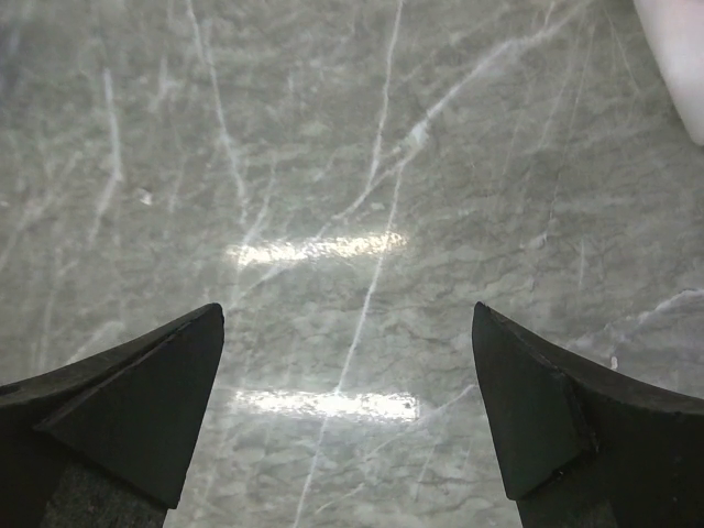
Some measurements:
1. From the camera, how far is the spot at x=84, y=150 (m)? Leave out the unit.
0.386
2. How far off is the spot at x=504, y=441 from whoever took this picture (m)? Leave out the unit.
0.114
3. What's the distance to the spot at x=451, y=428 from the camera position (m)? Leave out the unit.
0.281
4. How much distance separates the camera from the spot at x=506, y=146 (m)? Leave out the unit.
0.272
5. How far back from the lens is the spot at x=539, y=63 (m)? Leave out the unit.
0.266
